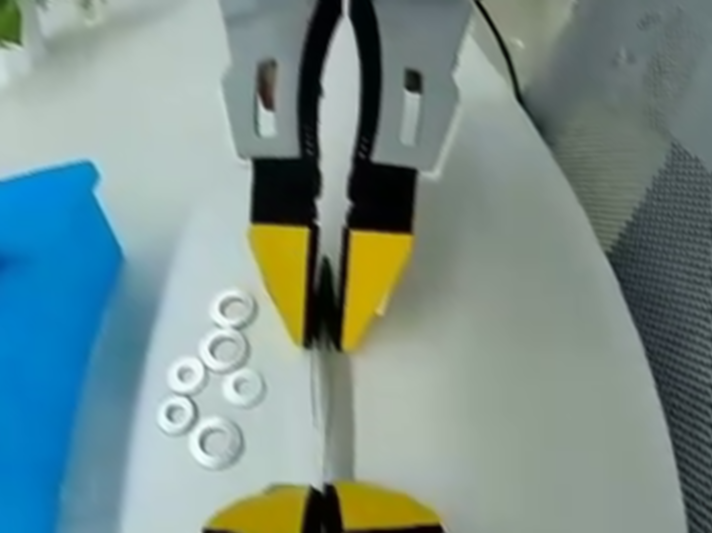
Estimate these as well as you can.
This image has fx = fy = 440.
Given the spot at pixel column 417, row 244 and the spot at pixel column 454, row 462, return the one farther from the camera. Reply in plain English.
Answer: That's the spot at pixel column 417, row 244.
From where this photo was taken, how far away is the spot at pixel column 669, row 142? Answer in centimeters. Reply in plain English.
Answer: The spot at pixel column 669, row 142 sits about 20.4 centimeters away.
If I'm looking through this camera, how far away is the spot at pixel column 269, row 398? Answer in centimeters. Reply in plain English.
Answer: 15.0 centimeters, roughly.
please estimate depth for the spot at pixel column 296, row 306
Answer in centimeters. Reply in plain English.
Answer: About 14.8 centimeters from the camera.
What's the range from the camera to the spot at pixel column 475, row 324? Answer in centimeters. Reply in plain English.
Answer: 17.0 centimeters from the camera.
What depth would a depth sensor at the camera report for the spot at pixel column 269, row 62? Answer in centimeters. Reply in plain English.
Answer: 13.0 centimeters.
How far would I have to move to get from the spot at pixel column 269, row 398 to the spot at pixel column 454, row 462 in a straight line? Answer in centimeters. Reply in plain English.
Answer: approx 7.0 centimeters
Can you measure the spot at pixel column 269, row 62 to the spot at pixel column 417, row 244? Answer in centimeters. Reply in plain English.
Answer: The distance is about 10.6 centimeters.
